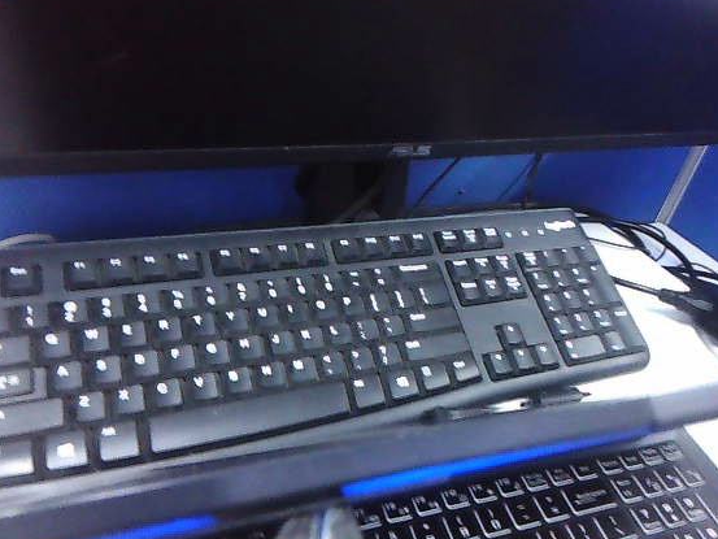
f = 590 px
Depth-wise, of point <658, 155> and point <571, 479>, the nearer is point <571, 479>.
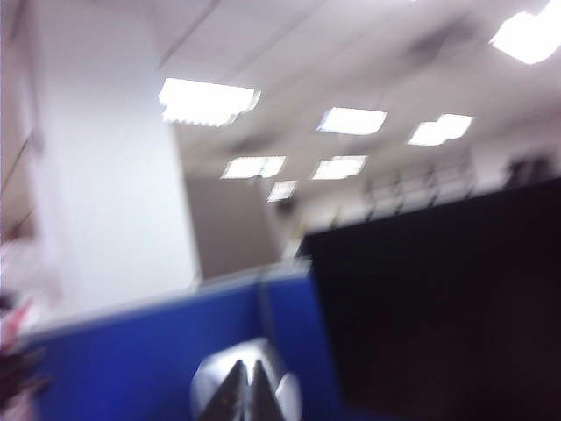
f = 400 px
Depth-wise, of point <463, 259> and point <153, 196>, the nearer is point <463, 259>.
